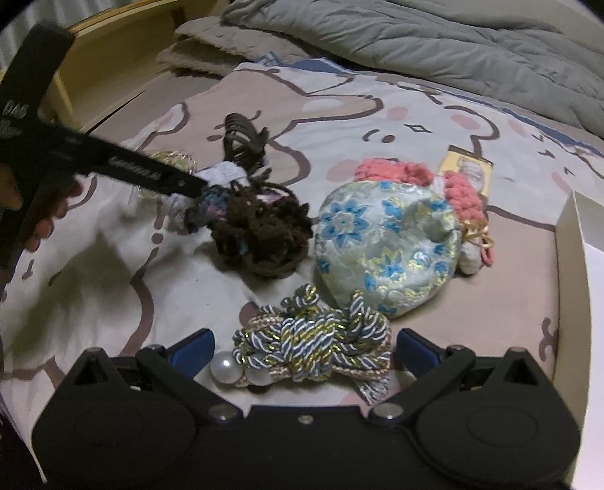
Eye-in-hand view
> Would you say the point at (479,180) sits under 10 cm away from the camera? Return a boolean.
False
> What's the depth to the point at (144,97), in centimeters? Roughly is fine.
58 cm
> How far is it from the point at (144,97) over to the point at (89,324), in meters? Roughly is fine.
0.70 m
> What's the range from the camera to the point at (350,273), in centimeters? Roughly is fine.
16 cm
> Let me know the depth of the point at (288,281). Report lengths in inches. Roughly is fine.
8 in
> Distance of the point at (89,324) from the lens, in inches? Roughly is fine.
7 in
